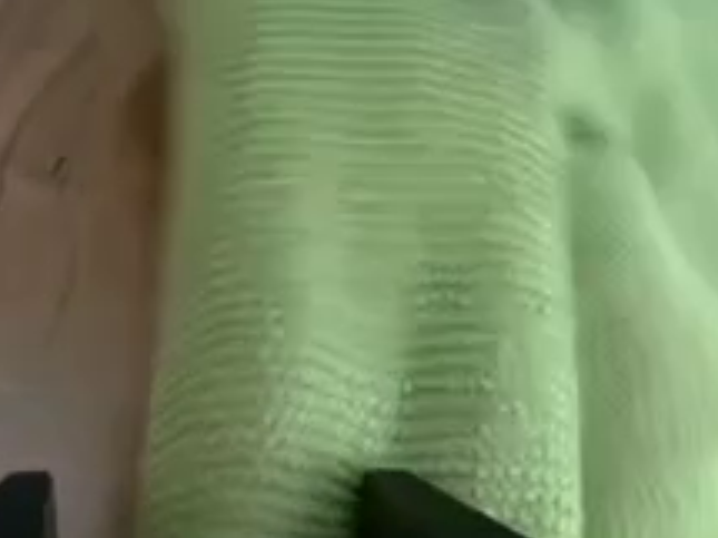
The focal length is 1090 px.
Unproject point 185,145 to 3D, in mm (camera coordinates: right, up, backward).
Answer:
(-20, 14, -122)

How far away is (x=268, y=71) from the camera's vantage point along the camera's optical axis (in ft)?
0.413

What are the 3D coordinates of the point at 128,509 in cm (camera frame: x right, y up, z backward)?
(-2.4, -2.5, -11.0)

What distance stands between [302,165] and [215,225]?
12 mm

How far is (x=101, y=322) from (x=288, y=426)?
0.028 meters

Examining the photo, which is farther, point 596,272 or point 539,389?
point 596,272

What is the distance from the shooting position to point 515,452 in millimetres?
112

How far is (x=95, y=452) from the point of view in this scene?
0.111 meters

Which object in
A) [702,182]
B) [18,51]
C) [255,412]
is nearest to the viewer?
[255,412]

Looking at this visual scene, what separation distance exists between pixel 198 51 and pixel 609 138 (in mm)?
68

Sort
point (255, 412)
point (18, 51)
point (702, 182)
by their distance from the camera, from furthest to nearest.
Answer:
point (702, 182) → point (18, 51) → point (255, 412)

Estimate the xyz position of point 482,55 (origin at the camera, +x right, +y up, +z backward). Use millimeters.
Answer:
(14, 25, -138)

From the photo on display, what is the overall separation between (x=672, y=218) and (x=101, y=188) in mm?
85

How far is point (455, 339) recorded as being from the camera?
118 mm

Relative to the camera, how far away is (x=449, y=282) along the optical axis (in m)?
0.121

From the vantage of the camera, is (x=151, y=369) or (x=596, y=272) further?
(x=596, y=272)

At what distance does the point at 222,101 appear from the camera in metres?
0.123

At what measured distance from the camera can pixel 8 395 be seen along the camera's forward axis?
0.110 meters

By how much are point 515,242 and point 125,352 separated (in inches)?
1.76

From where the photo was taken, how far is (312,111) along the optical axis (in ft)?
0.411

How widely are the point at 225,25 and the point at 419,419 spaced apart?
5.1 cm

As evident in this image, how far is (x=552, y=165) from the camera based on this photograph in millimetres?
136

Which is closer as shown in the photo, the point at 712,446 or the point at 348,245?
the point at 348,245
